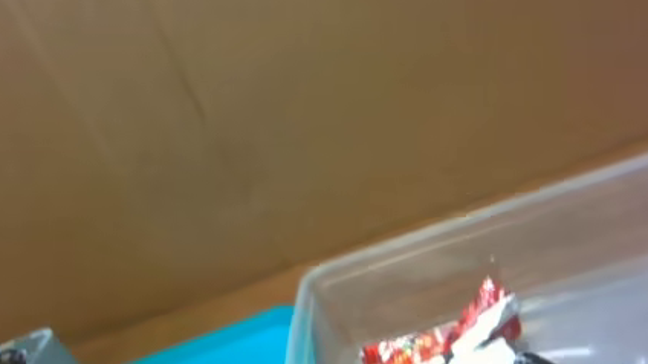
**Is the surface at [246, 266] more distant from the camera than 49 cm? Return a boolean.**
true

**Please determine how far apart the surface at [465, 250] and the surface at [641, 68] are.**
approximately 33.1 cm

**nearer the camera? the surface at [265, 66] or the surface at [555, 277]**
the surface at [555, 277]

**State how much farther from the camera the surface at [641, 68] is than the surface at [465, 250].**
approximately 16.0 cm

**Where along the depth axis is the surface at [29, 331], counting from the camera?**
approximately 74.1 cm

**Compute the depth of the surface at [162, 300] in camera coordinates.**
approximately 71.1 cm

